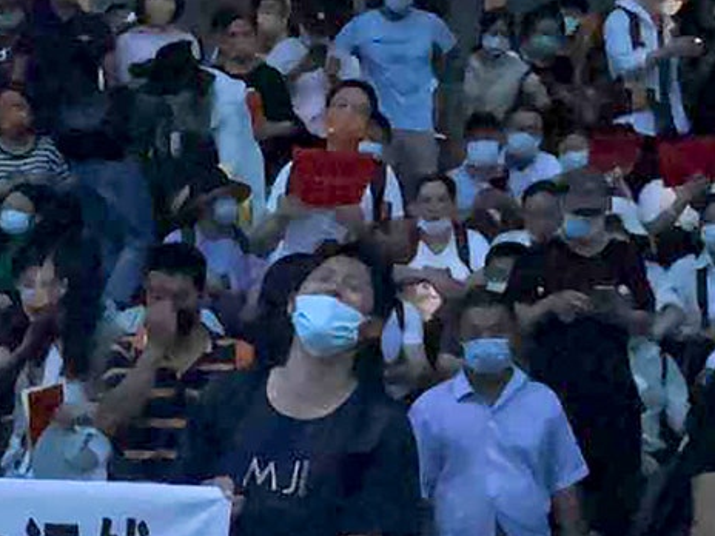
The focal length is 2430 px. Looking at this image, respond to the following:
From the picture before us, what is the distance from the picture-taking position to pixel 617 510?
10.1 metres

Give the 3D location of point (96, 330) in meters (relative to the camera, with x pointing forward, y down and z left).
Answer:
(9.99, 0.26, 1.07)

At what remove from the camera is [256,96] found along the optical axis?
41.1 ft

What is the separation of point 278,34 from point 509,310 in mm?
4482

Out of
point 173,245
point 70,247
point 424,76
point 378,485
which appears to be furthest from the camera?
point 424,76

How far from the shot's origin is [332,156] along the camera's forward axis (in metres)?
11.4

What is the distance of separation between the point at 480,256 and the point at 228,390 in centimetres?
538

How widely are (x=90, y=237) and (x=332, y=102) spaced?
1.62 meters

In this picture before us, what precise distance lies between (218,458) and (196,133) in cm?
578

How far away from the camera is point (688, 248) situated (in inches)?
468

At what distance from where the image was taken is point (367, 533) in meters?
5.94

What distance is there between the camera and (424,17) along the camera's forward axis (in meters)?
13.9

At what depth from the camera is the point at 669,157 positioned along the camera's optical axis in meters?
12.8

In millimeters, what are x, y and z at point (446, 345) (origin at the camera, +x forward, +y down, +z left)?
(10541, 336, -380)

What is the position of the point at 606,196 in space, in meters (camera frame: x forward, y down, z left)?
(11.06, -0.32, -1.11)

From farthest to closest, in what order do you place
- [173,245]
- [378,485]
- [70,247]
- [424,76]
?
[424,76] → [70,247] → [173,245] → [378,485]

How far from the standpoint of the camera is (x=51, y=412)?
889 centimetres

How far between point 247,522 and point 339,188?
5.43 metres

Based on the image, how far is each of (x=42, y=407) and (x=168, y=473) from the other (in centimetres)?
57

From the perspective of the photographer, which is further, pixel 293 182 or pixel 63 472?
pixel 293 182

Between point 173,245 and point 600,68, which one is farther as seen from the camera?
point 600,68

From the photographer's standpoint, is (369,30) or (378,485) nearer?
(378,485)

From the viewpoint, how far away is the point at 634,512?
10.1m
